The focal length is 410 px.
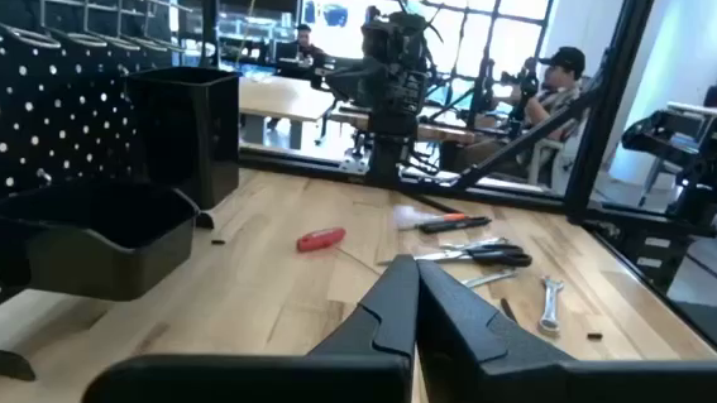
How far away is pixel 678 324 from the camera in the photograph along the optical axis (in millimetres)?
420

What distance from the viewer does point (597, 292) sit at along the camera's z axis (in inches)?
18.18

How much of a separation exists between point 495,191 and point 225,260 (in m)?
0.494

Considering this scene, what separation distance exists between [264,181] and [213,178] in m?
0.209

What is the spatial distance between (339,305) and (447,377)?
1.059 ft

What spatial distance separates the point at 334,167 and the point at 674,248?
660mm

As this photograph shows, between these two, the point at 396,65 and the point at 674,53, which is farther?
the point at 674,53

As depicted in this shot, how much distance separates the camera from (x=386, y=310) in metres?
0.073

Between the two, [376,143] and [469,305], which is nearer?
[469,305]

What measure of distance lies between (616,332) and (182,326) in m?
0.406

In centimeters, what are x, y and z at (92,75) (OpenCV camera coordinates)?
(-23.7, -11.3, 37.5)

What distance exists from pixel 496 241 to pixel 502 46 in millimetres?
3125

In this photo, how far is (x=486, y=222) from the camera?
60.8 cm

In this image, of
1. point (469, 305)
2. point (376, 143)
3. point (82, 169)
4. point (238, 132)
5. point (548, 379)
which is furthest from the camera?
point (376, 143)

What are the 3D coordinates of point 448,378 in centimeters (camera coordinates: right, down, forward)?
(1.6, 3.1, 7.1)

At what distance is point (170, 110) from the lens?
406 millimetres

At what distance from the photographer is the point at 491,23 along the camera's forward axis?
313.2 centimetres

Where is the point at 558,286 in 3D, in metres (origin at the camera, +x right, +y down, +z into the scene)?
(0.231, 0.098, 0.460)

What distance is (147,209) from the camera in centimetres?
36.5

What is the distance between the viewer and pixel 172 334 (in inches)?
12.89

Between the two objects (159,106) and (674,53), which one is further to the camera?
(674,53)

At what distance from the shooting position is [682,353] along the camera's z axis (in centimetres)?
37.6

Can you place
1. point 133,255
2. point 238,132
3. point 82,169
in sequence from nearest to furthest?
1. point 133,255
2. point 82,169
3. point 238,132
